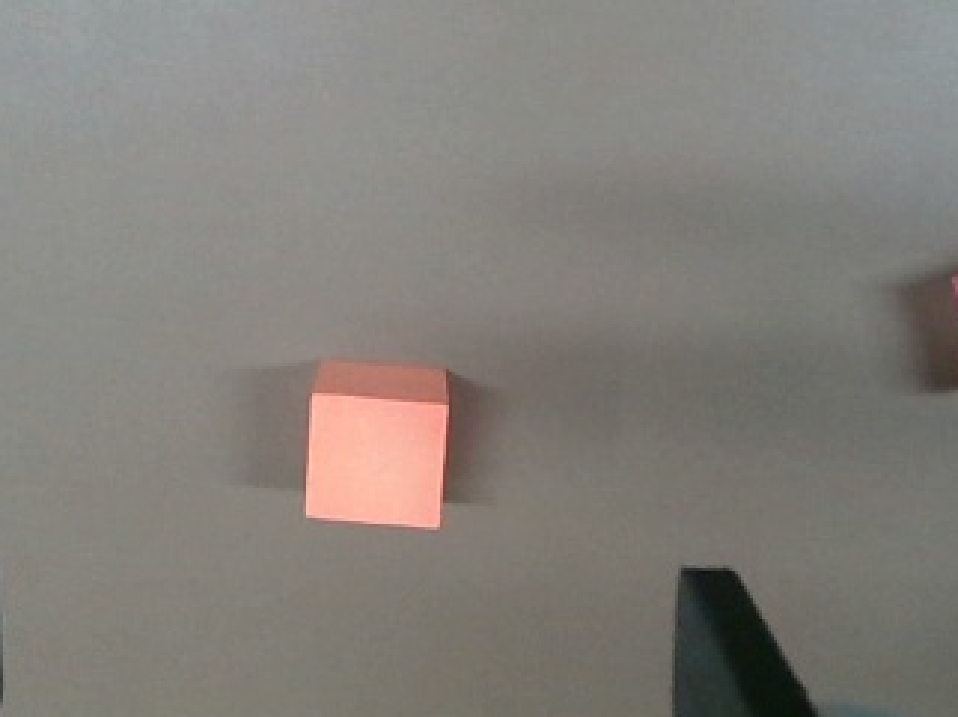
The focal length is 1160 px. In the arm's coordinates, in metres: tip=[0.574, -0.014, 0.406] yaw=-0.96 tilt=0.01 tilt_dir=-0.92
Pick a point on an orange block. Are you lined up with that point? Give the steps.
Orange block: pixel (379, 418)
Going straight down, the gripper lands at: (387, 244)
Error right in the image ≈ -0.004 m
Error up in the image ≈ -0.072 m
Image right, in the arm's axes = (cos(yaw), sin(yaw)) = (cos(-0.96), sin(-0.96)) = (0.574, -0.819)
Image up, in the arm's axes = (-sin(yaw), cos(yaw)) = (0.819, 0.574)
Move = error right × image right + error up × image up = -0.004 × (0.574, -0.819) + (-0.072) × (0.819, 0.574) = (-0.061, -0.038) m
New position = tip + move = (0.574, -0.014) + (-0.061, -0.038) = (0.513, -0.052) m
Distance to move = √((-0.061)² + (-0.038)²) = 0.072 m
Lined up (within 0.02 m)? 0.072 ≥ 0.02, so no
